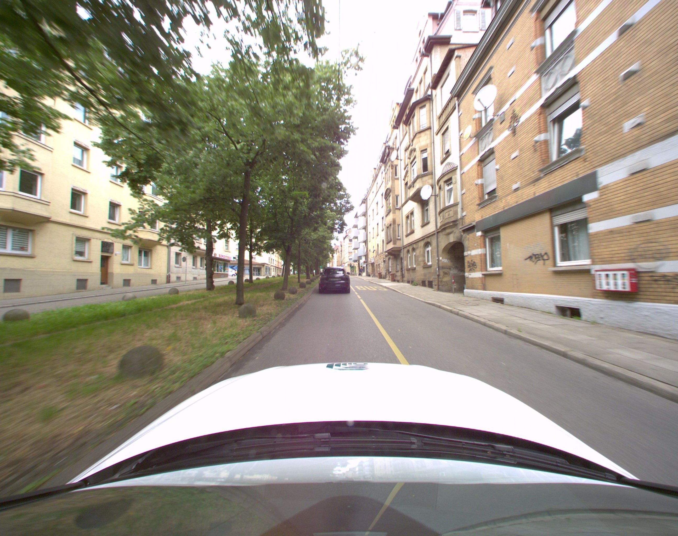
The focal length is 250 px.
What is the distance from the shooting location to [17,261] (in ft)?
47.7

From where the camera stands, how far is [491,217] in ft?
35.8

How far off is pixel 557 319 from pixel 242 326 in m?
8.23

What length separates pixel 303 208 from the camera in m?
12.9

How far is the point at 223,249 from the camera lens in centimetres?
4136

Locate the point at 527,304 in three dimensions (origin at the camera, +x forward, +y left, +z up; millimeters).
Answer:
(8801, -6361, -1290)

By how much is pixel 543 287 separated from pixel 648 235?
326cm

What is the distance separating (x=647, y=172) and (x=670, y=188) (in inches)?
22.7

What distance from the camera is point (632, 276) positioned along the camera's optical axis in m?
5.62

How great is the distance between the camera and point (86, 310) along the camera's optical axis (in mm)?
8378

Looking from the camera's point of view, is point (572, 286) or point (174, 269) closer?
point (572, 286)

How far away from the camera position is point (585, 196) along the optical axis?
22.1 feet

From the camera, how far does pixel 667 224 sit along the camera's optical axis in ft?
16.6

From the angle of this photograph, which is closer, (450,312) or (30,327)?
(30,327)

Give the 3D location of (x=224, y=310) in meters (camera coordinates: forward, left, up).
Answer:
(8.03, 3.77, -1.36)

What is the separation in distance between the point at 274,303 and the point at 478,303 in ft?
26.6

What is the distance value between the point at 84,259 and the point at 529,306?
27422mm

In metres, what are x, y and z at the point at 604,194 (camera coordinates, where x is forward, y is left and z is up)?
(6.24, -6.42, 1.75)

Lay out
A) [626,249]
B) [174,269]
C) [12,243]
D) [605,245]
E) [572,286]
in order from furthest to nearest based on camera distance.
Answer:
[174,269]
[12,243]
[572,286]
[605,245]
[626,249]

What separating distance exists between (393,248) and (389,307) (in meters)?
16.5

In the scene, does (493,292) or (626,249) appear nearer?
(626,249)

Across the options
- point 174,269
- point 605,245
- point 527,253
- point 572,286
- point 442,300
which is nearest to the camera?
point 605,245

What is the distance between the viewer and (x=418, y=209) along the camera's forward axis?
20413mm
